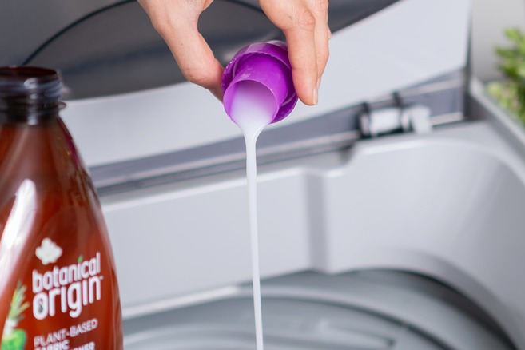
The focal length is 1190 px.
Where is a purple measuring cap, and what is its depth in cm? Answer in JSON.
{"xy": [263, 73], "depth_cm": 65.2}
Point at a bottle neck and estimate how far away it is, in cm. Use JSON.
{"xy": [21, 117], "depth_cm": 62.6}
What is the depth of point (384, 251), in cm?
87.2
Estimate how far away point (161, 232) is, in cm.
80.2
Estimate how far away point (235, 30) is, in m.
0.81
